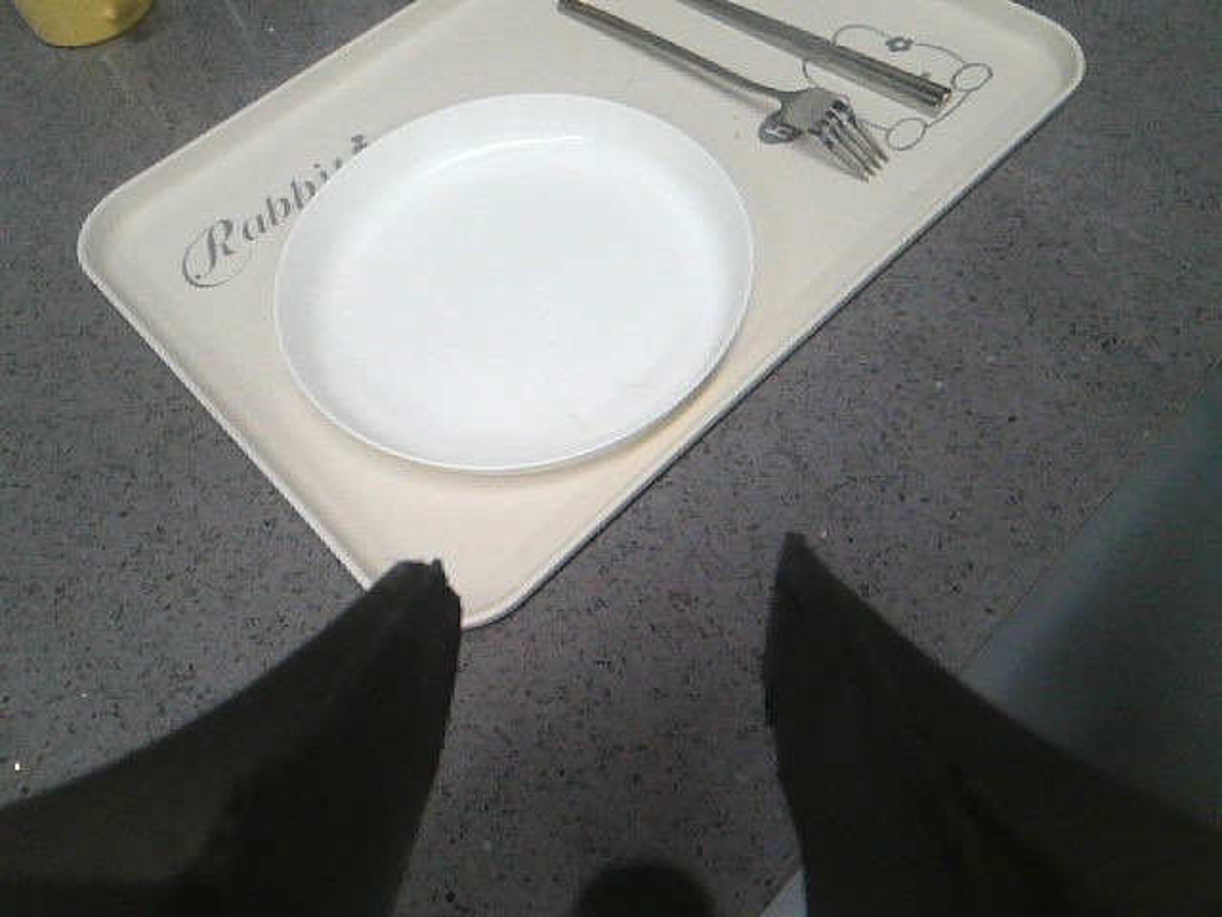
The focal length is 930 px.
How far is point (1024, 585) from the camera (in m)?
0.298
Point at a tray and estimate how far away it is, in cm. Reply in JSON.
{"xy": [180, 247], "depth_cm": 40.6}
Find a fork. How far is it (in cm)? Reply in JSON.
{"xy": [816, 113], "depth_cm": 40.4}
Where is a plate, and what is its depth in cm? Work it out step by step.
Pixel: (516, 281)
Edges: (276, 297), (750, 269)
Size in the image = √((750 - 276)² + (297 - 269)²) = 475 px
Physical size ≈ 18.2 cm
Depth = focal length × physical size / size in the image = 930 × 18.2 / 475 = 35.6 cm
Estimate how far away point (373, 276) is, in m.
0.383
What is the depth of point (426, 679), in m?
0.108
